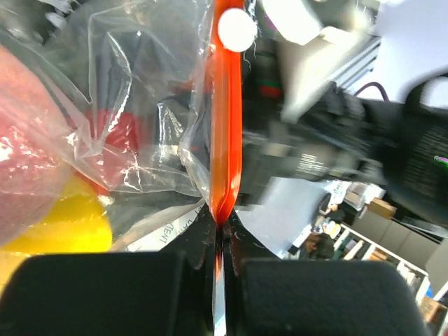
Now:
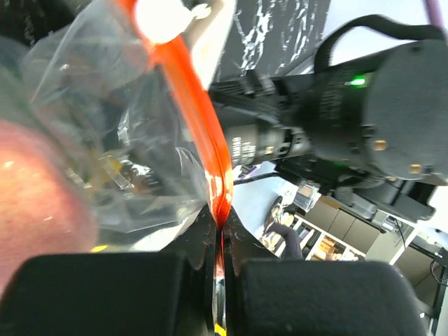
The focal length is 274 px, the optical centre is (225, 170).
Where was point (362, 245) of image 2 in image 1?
[418, 259]
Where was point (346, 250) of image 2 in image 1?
[400, 264]
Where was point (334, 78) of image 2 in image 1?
moved
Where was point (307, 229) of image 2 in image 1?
[355, 240]
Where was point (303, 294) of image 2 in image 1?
on the gripper
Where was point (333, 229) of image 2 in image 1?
[385, 241]
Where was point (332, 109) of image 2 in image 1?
moved
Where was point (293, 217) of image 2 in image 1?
[340, 226]
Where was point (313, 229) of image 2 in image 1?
[361, 240]
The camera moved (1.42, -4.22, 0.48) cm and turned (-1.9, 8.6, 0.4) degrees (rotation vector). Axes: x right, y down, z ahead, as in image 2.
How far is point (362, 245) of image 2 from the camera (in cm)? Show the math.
Same point in image 1: (418, 259)
Lens distortion: small
Without the rotation = (418, 259) rotated by (1.9, -8.6, -0.4) degrees = (361, 241)
Shift in y = 241 − 245 = -4 px, too small to triangulate
Estimated depth ≈ 404.3 cm
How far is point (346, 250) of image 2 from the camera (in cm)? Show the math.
Same point in image 1: (400, 264)
Lens distortion: small
Without the rotation = (400, 264) rotated by (1.9, -8.6, -0.4) degrees = (346, 246)
Shift in y = 246 − 250 = -4 px, too small to triangulate
Estimated depth ≈ 401.2 cm
